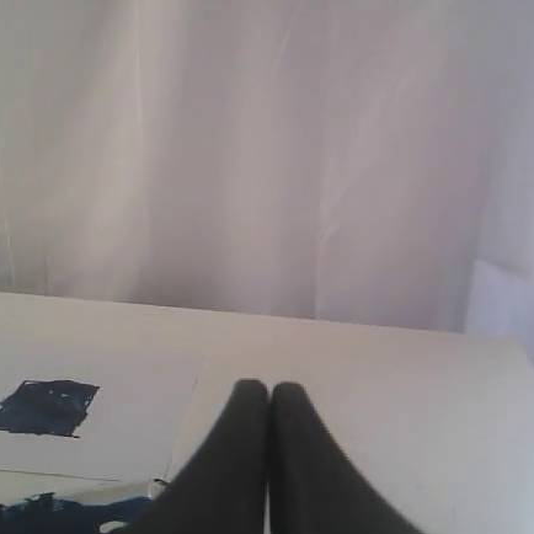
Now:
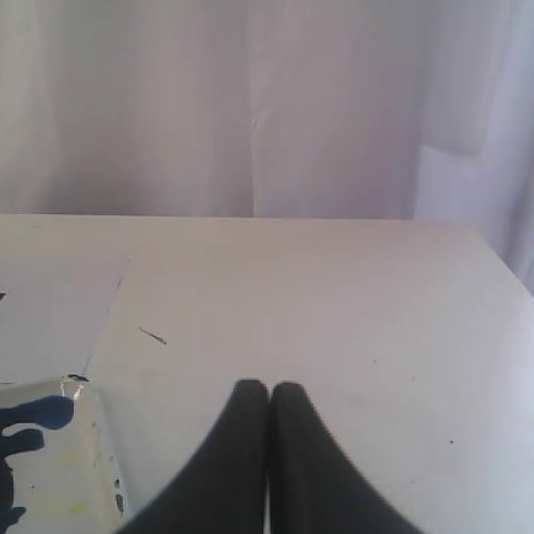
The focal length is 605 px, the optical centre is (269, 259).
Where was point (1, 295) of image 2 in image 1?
[97, 388]
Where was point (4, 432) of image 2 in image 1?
[101, 529]
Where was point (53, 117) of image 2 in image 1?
[146, 219]
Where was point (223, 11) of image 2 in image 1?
[301, 141]
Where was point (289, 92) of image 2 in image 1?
[355, 210]
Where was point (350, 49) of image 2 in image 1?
[412, 177]
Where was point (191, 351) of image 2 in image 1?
hidden
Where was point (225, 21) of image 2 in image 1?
[302, 149]
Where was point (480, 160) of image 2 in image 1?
[532, 279]
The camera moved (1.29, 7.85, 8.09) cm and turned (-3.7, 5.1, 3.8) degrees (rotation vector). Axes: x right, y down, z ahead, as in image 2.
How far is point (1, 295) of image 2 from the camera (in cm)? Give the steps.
In image 1: (97, 388)
Lens distortion: small
With the camera's turn undone = (97, 388) rotated by (3.7, -5.1, -3.8) degrees = (48, 364)
Disparity in y = 364 - 295 = 69 px
Pixels from centre = 364 - 259 = 105 px
Depth = (focal length * move down - pixels from centre * move ahead) / disparity = (605 * 7.85 - 105 * 8.09) / 69 = (4749.25 - 849.45) / 69 = 3899.8 / 69 = 56.5 cm
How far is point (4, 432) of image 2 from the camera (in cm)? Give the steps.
In image 1: (101, 529)
Lens distortion: small
With the camera's turn undone = (101, 529) rotated by (3.7, -5.1, -3.8) degrees = (64, 502)
Disparity in y = 502 - 432 = 70 px
Pixels from centre = 502 - 259 = 243 px
Depth = (focal length * move down - pixels from centre * move ahead) / disparity = (605 * 7.85 - 243 * 8.09) / 70 = (4749.25 - 1965.87) / 70 = 2783.38 / 70 = 39.8 cm
